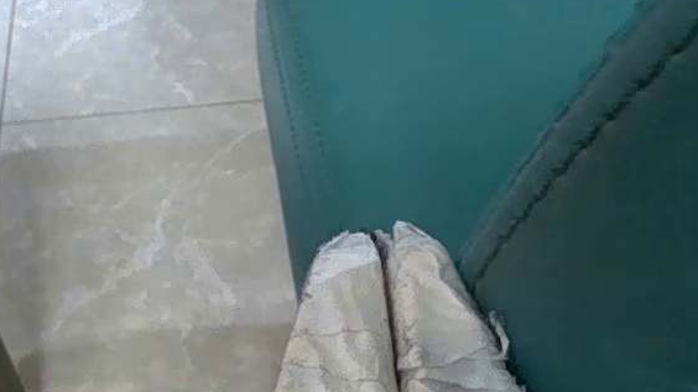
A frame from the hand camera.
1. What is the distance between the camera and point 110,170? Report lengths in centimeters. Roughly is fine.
120 centimeters
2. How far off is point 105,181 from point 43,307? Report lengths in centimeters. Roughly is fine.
25 centimeters
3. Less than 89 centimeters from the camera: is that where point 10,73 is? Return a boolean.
false
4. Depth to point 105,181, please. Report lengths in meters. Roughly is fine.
1.18 meters
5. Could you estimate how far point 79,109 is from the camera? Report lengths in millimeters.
1308 millimeters
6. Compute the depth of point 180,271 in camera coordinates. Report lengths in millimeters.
1059 millimeters
